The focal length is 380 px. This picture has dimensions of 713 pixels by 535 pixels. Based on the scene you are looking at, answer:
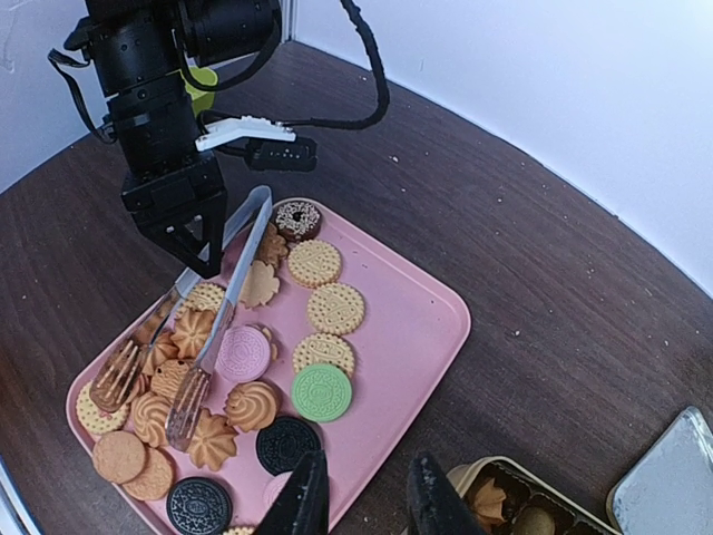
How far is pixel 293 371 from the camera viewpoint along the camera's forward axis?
28.3 centimetres

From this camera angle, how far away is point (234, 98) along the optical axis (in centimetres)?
49.5

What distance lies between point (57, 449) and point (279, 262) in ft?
0.849

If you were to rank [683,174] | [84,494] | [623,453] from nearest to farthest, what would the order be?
[84,494]
[623,453]
[683,174]

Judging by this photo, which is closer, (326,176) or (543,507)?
(543,507)

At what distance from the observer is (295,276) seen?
0.322 meters

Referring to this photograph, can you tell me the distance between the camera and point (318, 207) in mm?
373

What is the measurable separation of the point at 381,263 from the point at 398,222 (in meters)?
0.061

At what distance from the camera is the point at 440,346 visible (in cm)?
31.3

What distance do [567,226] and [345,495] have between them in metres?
0.400

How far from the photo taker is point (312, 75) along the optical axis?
560 millimetres

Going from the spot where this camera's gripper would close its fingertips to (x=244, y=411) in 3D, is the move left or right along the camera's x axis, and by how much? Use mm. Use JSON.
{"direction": "left", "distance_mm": 84}

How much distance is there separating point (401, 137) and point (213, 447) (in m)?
0.421

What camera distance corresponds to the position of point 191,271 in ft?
0.988

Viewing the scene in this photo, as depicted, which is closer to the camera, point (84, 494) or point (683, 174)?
point (84, 494)

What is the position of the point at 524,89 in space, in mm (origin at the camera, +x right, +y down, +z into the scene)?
(236, -255, 476)

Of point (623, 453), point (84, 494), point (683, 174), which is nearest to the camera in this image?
point (84, 494)

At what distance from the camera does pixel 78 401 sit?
228 mm

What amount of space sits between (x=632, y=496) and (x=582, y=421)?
96 mm

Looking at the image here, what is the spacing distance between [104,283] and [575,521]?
0.436 metres

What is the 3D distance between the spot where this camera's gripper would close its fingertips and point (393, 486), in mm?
187

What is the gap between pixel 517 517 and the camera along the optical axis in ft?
0.652

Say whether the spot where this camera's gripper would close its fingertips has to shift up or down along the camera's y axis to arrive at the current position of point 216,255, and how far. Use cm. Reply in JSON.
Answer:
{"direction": "up", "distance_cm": 6.1}

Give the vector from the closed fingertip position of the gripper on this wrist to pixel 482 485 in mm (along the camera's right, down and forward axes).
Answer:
(79, 93, 122)

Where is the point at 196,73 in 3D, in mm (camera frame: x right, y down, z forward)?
(-232, -269, 450)

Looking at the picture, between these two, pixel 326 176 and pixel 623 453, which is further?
pixel 326 176

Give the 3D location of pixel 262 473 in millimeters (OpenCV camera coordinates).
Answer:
(-70, 147, 233)
